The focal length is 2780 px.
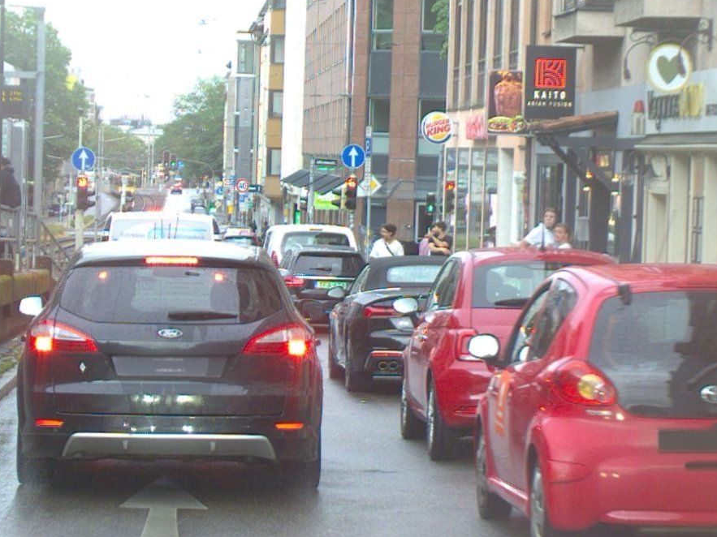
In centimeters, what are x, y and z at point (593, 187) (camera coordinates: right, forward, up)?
(329, 3914, 113)

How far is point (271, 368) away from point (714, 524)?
339 centimetres

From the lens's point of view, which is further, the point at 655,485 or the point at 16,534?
the point at 16,534

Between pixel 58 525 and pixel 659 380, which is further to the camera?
pixel 58 525

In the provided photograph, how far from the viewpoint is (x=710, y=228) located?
30683 millimetres

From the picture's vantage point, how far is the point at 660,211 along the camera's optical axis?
3416 centimetres

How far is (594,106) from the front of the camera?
125 ft

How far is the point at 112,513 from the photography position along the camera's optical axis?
15577 millimetres

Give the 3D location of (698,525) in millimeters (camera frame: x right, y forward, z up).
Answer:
(1552, 12789, -1165)

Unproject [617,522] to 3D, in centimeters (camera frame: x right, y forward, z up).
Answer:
(118, 1282, -116)

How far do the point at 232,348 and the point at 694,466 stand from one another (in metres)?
3.40

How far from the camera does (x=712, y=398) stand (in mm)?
12861

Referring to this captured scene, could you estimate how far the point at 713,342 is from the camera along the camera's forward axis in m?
13.0

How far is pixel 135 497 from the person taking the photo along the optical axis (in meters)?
15.1

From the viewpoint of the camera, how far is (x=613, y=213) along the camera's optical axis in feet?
122

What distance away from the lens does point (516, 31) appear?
164ft

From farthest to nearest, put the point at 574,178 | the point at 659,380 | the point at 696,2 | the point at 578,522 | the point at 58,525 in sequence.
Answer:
the point at 574,178
the point at 696,2
the point at 58,525
the point at 659,380
the point at 578,522

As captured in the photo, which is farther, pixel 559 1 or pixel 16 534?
pixel 559 1

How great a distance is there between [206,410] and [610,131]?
20227 mm

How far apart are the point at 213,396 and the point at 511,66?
1389 inches

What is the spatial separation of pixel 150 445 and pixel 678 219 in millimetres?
17636

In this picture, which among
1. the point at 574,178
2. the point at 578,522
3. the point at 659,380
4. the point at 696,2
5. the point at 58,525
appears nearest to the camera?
the point at 578,522

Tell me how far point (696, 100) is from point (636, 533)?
16.4 m
